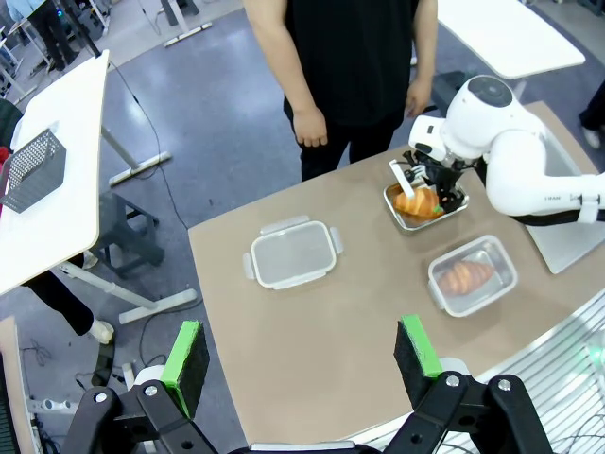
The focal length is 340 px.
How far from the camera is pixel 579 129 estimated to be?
1834mm

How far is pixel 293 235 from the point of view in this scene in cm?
81.5

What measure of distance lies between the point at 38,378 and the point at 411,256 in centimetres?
238.0

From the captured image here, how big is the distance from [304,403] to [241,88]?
2.24 meters

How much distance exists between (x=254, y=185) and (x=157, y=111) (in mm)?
1174

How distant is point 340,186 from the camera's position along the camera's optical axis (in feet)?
2.81

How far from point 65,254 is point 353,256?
872 millimetres

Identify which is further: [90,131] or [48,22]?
[48,22]

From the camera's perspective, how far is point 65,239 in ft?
3.04

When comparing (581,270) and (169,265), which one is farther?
(169,265)

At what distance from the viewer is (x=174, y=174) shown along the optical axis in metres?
2.08

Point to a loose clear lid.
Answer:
[293, 253]

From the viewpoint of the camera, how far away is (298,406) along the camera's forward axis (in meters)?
0.66

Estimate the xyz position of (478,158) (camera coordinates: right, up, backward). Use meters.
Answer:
(0.314, 0.131, -0.546)

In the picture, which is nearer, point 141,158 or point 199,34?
point 141,158

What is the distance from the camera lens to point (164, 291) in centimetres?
175.6

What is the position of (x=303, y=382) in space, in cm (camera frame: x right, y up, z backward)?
(0.3, -31.7, -67.6)

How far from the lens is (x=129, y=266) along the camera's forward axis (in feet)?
5.89
